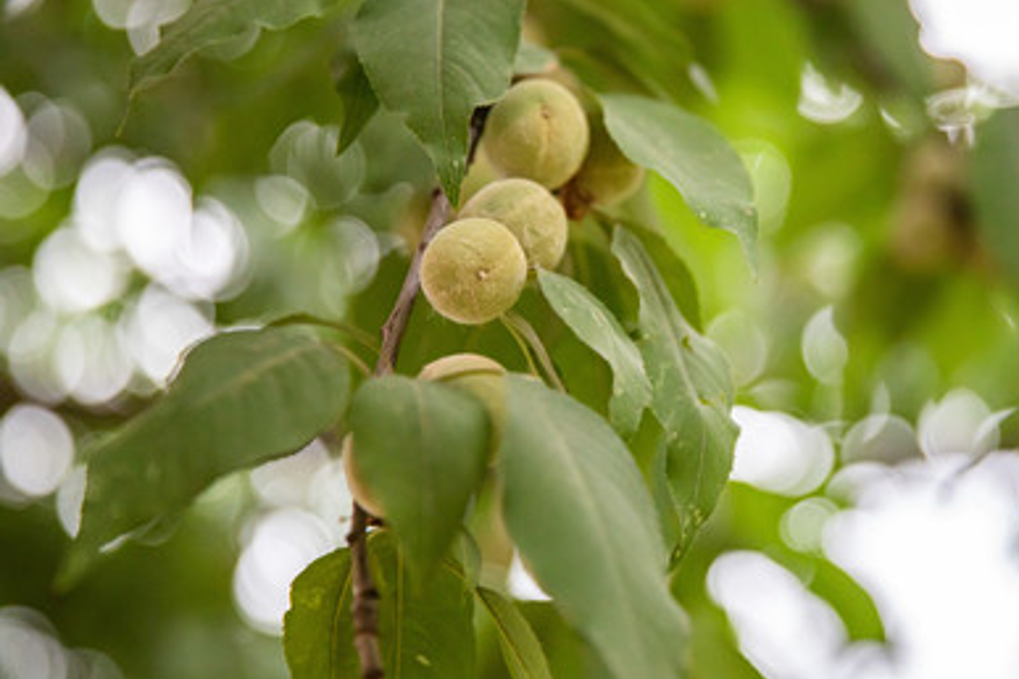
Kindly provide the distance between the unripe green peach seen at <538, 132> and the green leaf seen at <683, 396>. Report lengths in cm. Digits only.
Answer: 9.4
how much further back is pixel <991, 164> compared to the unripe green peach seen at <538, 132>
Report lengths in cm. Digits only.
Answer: 26.6
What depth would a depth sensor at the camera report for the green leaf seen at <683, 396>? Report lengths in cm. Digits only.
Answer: 62.6
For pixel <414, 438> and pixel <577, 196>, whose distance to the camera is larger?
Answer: pixel <577, 196>
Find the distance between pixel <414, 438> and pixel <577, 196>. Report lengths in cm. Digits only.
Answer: 17.0
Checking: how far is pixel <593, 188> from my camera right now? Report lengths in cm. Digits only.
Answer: 71.5
